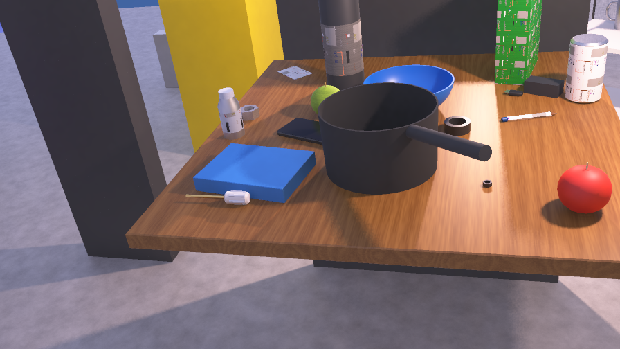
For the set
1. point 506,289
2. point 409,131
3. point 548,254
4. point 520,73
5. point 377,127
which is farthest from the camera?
point 506,289

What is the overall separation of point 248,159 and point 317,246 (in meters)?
0.267

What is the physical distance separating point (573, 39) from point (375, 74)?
390mm

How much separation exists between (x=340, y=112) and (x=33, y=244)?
1878 mm

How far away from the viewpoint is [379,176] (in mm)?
943

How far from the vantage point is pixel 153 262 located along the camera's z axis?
225.0 cm

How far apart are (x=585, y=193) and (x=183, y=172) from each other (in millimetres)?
681

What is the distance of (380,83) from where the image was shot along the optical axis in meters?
1.068

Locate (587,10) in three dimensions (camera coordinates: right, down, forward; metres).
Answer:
(0.690, -0.406, 1.471)

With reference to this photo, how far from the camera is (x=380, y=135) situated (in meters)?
0.904

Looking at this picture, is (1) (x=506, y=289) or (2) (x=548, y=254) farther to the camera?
(1) (x=506, y=289)

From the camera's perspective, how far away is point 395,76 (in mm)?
1286

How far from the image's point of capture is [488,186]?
3.080 ft

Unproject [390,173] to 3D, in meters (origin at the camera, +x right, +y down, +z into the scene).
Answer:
(0.128, -0.002, 0.939)

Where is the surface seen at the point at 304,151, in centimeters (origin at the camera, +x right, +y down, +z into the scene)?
(-0.9, -4.0, 106.1)

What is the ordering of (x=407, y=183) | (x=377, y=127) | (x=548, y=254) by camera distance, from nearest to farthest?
(x=548, y=254), (x=407, y=183), (x=377, y=127)

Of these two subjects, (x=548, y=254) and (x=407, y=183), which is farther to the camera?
(x=407, y=183)

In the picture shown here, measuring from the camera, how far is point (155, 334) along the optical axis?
6.262ft

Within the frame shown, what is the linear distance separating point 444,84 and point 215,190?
536 millimetres

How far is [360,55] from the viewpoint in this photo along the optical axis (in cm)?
133.3

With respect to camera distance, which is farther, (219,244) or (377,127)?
(377,127)

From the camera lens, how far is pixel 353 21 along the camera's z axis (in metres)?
1.283

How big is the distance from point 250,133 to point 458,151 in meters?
0.533
